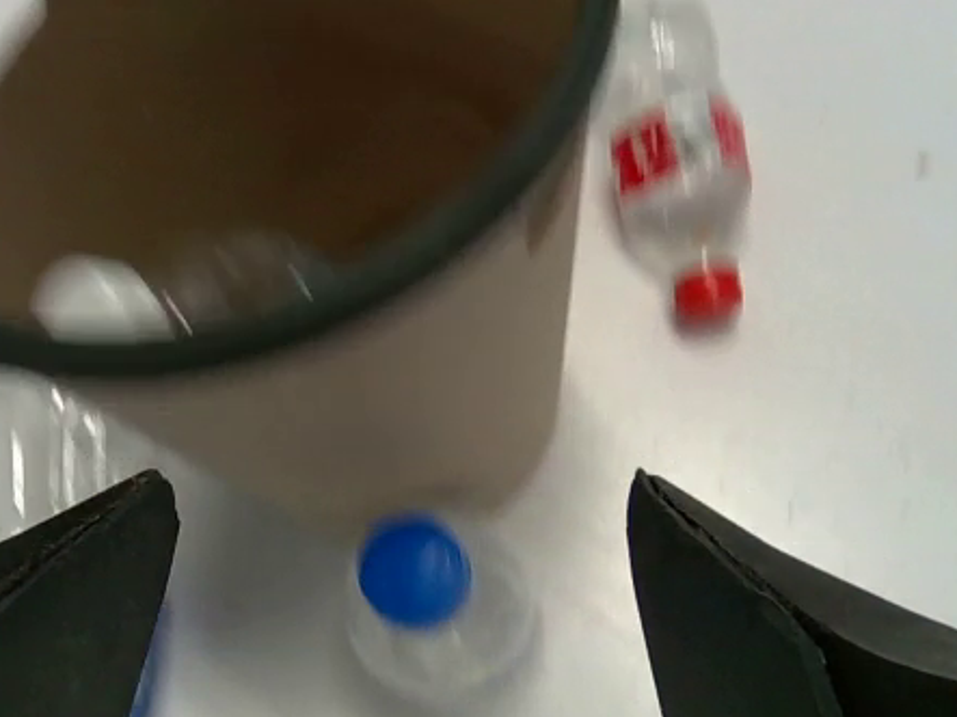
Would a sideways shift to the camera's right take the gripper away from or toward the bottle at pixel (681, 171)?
toward

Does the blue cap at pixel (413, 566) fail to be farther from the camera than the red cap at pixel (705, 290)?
yes

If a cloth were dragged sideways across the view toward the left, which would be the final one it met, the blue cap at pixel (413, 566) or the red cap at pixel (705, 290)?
the blue cap

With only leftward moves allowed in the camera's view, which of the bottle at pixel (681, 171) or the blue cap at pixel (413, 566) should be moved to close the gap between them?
the bottle

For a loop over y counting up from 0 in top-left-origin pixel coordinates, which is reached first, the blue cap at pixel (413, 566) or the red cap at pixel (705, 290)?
the red cap

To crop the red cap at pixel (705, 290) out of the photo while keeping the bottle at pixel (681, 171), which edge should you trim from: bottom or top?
bottom

